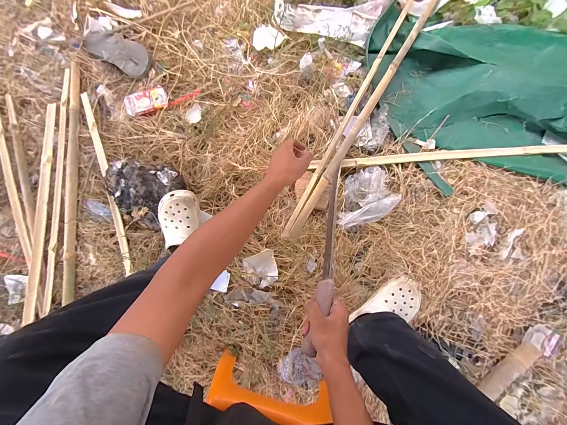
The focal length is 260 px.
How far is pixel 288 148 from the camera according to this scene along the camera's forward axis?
52.5cm

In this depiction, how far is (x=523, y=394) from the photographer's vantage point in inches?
25.84

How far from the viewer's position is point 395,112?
0.803 meters

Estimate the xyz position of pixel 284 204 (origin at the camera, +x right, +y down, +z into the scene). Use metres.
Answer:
(0.003, -0.022, 0.756)

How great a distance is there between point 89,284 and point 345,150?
824 millimetres

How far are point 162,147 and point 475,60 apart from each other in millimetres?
979

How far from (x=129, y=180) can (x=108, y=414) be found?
628mm

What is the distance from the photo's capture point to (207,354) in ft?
2.329

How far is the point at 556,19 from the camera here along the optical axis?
2.641 ft

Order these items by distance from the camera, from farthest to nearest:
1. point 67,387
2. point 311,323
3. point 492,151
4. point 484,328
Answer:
point 492,151
point 484,328
point 311,323
point 67,387

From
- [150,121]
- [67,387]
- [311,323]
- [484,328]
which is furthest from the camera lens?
[150,121]

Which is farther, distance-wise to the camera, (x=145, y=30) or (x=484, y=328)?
(x=145, y=30)

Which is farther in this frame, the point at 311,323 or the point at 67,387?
the point at 311,323

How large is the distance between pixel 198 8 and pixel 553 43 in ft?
3.835

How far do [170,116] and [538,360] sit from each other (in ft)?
4.077

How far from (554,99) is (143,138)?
120.7 cm

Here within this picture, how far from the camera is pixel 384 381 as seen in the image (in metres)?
0.508

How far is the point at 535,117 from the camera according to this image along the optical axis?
0.745m

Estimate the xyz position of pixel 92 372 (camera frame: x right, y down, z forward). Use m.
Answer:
(-0.168, 0.140, 0.228)

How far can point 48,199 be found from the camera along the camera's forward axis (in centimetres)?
77.7

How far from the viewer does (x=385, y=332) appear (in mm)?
586

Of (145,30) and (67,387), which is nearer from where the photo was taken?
(67,387)

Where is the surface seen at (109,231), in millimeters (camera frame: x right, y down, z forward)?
(-509, 57, 762)
